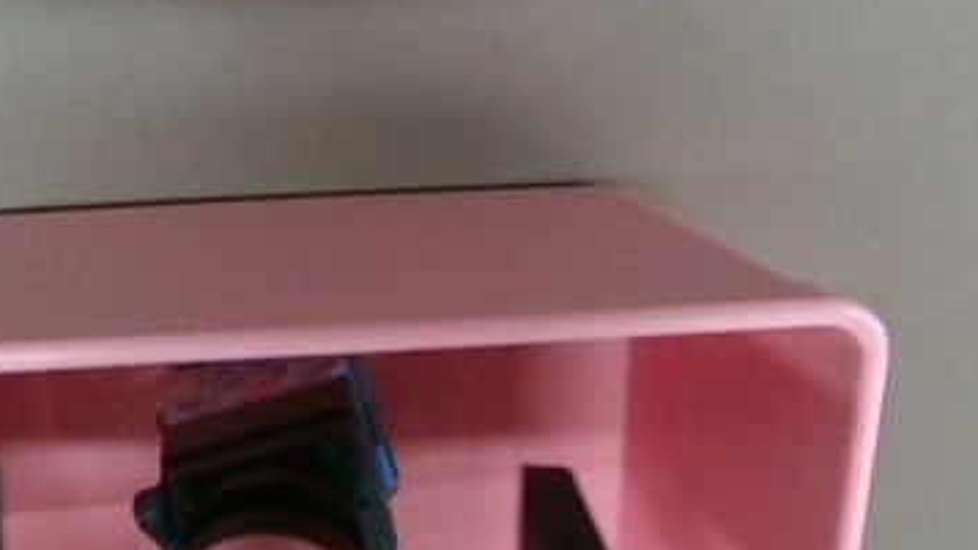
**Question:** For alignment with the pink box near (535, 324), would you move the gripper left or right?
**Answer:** right

